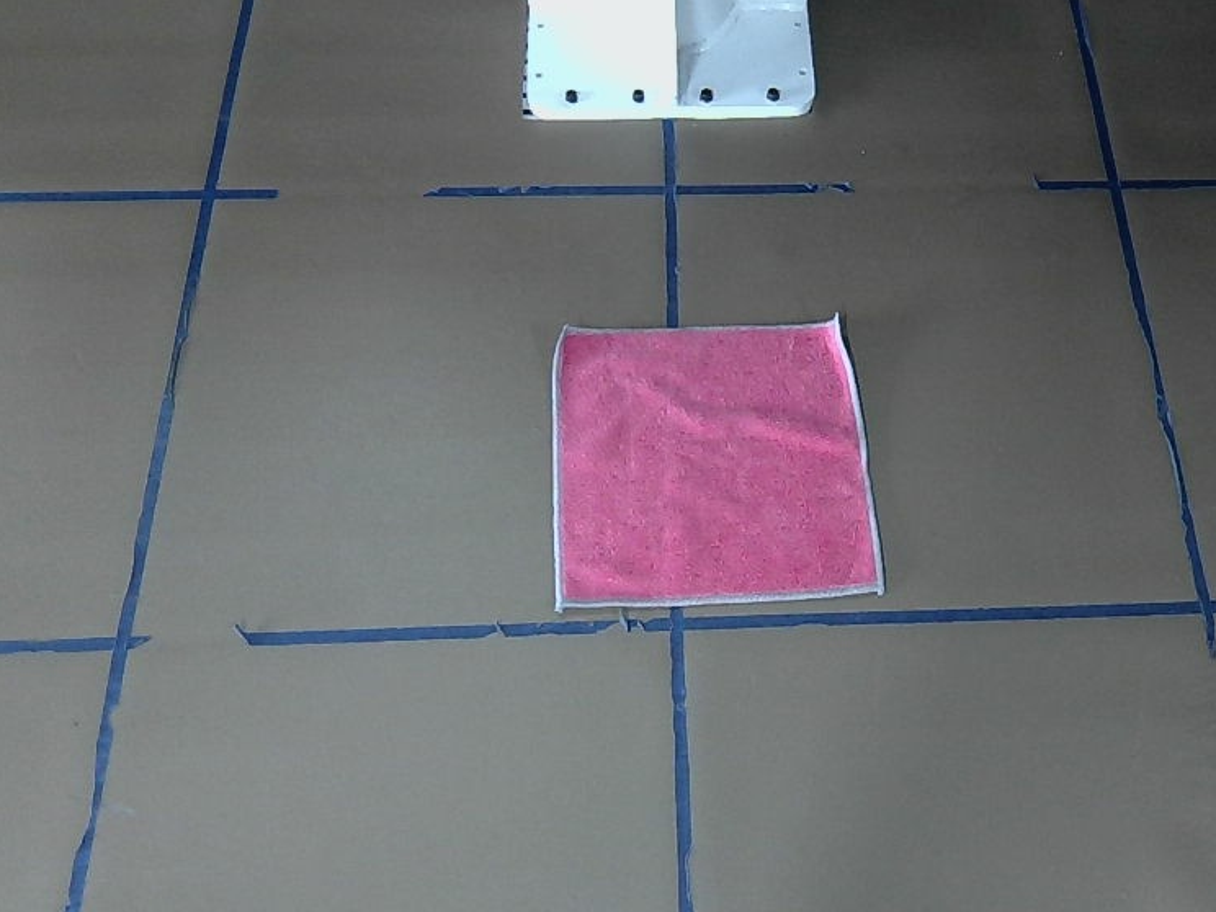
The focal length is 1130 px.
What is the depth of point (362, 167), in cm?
99.0
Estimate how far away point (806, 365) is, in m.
0.926
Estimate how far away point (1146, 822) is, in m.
0.788
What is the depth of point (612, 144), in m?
1.012
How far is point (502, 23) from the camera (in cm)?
106.3
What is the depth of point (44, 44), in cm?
103.0
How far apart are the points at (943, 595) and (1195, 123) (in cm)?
54.4
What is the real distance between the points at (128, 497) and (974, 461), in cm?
65.2
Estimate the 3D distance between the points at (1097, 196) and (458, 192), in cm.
56.6
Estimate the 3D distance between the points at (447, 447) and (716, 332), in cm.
23.6
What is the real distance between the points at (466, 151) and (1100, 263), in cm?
56.8
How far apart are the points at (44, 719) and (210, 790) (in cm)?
13.0
